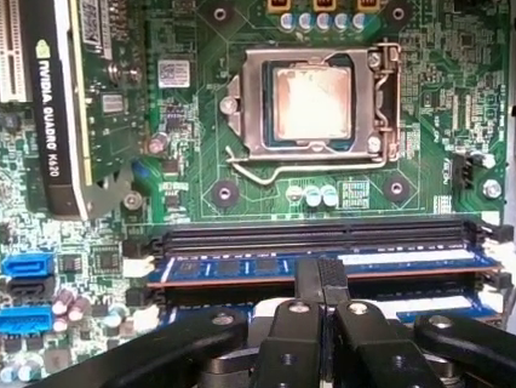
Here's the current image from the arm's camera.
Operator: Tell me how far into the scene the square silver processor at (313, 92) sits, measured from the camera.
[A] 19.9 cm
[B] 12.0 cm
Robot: A
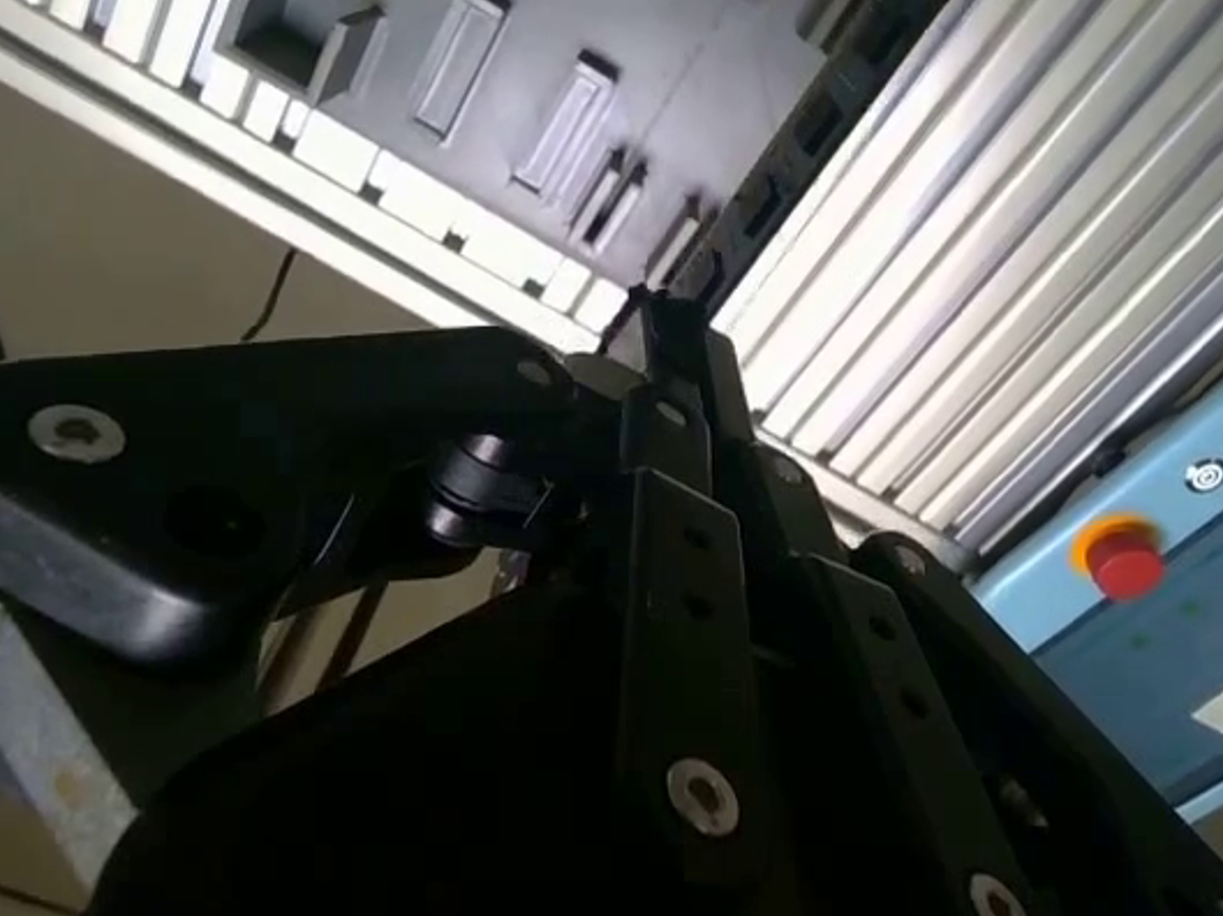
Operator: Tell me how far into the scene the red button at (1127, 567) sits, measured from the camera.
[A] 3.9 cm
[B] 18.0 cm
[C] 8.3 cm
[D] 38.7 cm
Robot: D
